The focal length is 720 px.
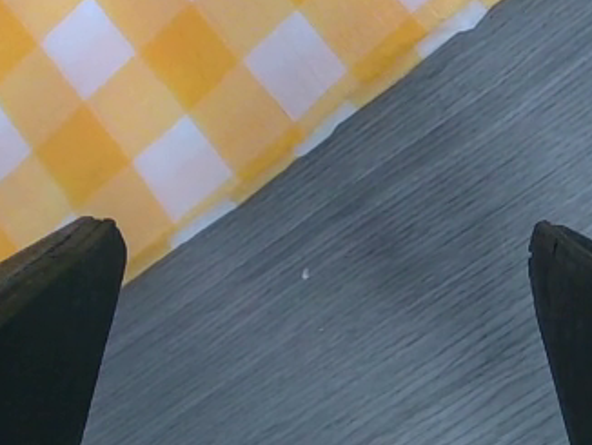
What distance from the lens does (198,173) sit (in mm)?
232

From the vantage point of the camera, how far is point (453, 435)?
23.2 centimetres

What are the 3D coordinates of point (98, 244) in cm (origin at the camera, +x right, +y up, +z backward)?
(-3.7, -0.4, -14.0)

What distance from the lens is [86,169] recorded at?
0.788 feet

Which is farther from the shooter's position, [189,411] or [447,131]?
[189,411]

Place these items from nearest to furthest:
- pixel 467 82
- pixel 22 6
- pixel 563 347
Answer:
pixel 563 347, pixel 467 82, pixel 22 6

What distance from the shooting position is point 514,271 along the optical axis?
222 mm

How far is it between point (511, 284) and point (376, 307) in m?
0.043

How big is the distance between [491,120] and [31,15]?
0.512ft

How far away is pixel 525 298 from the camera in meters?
0.223

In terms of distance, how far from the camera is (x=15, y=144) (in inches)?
9.63

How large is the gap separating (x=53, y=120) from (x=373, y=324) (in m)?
0.125

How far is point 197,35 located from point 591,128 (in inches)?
5.03

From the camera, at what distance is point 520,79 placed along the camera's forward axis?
0.707 ft

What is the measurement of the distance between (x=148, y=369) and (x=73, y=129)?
0.276 ft

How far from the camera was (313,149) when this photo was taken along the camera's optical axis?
0.230m

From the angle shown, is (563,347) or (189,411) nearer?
(563,347)

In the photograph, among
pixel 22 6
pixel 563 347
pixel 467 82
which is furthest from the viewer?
pixel 22 6

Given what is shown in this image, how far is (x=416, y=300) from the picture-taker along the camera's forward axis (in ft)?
0.753

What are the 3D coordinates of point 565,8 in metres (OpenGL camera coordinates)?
(0.083, 0.066, -0.210)

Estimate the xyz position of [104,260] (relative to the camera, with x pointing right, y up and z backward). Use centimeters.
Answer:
(-3.7, -0.7, -14.3)

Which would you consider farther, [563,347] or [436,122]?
[436,122]

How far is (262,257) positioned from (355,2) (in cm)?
8.7
